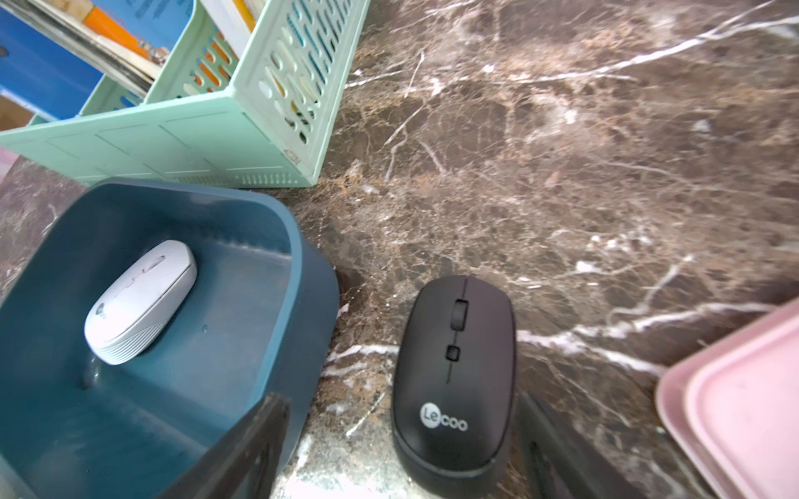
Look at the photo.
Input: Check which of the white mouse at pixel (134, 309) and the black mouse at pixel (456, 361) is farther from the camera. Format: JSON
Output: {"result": "white mouse"}
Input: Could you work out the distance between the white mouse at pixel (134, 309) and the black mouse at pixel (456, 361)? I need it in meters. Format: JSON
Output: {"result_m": 0.245}
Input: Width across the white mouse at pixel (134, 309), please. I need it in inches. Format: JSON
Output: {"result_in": 2.1}
